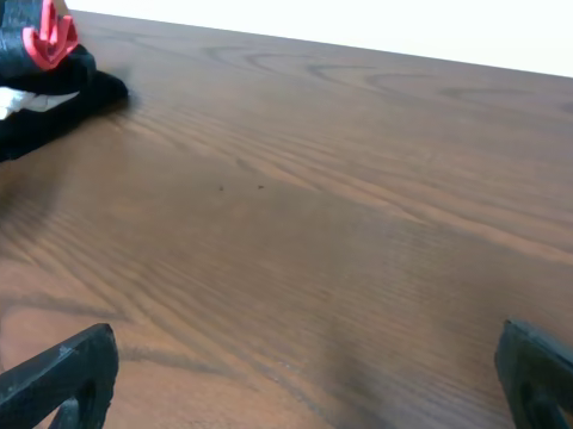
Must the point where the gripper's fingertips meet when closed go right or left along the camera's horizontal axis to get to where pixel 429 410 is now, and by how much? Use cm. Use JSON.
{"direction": "right", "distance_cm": 7.6}

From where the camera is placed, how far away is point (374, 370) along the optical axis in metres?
0.234

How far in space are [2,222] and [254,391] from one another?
0.296 m

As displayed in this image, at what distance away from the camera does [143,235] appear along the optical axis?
0.338 m

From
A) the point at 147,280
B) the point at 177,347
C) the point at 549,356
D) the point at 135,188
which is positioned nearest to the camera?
the point at 549,356

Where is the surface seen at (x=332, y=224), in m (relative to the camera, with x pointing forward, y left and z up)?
(0.328, -0.039, -0.009)

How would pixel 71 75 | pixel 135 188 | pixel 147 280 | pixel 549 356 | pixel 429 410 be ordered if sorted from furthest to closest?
pixel 71 75 > pixel 135 188 > pixel 147 280 > pixel 429 410 > pixel 549 356

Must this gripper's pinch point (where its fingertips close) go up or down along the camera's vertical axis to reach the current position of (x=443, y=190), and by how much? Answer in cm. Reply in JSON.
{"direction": "up", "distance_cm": 5.7}

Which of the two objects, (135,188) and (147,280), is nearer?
(147,280)

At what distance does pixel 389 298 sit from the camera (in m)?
0.270

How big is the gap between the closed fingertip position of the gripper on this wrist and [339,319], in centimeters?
17.3

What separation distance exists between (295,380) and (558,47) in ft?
1.726

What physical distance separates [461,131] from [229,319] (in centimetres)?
31.7

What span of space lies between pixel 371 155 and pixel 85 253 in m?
0.280

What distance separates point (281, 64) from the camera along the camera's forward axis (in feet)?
1.923

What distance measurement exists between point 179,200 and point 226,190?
0.044m

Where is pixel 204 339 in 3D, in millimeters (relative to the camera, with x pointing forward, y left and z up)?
(260, 54, -83)

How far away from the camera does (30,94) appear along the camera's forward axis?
1.404 feet

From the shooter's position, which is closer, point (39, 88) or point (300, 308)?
point (300, 308)

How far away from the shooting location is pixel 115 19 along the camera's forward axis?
830 mm

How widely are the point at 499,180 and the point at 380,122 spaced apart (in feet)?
0.488

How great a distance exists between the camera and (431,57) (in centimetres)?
56.2

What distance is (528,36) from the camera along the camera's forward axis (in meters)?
0.487

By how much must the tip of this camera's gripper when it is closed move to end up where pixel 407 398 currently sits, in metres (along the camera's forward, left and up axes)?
(0.124, -0.066, -0.072)

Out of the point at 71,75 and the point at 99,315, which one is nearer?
the point at 99,315

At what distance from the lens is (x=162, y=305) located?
28.3 cm

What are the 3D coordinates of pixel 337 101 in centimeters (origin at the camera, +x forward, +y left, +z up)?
(48.7, -6.4, 14.2)
